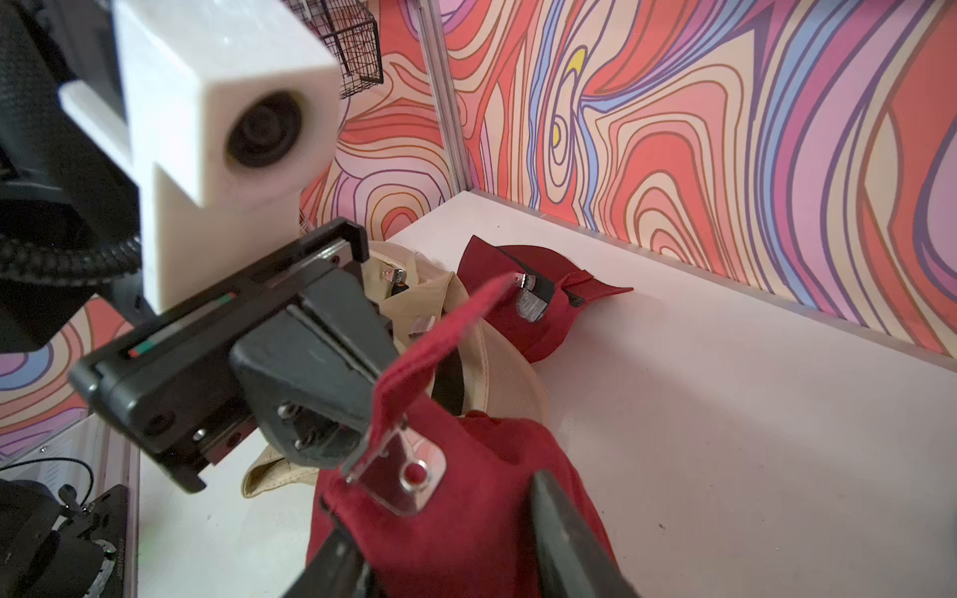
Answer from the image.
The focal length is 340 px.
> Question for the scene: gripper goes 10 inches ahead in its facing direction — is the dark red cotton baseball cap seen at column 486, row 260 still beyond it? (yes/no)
Yes
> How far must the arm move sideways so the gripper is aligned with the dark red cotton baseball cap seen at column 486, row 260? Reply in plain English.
Just about 1.2 inches right.
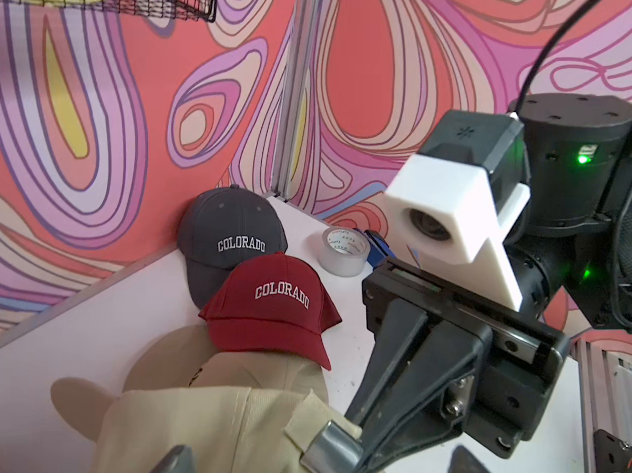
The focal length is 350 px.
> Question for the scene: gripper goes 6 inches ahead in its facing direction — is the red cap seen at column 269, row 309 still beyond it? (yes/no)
Yes
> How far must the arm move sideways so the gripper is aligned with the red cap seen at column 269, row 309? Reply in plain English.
Just about 2.4 inches left.
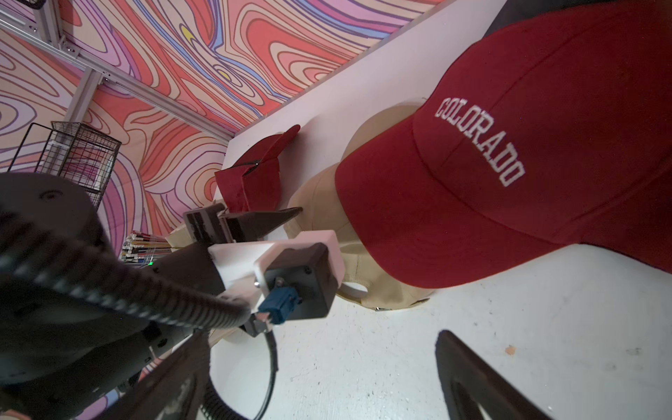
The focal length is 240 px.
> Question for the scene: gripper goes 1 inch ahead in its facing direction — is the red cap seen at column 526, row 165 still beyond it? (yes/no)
Yes
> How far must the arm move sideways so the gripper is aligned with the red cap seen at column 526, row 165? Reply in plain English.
Just about 5.0 inches right.
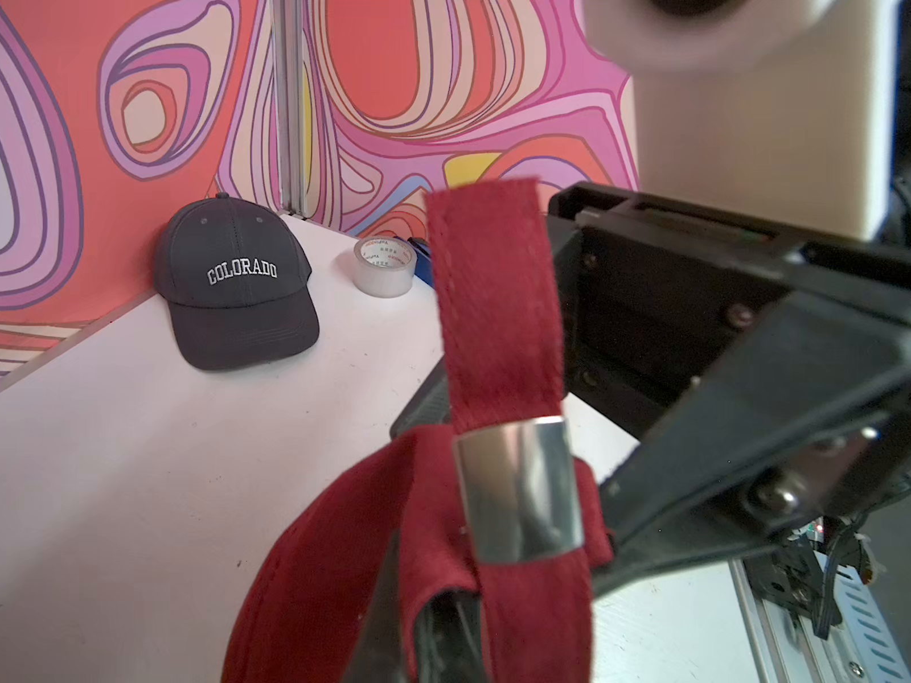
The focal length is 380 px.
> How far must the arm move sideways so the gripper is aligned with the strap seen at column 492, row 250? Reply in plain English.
Just about 0.5 inches right.
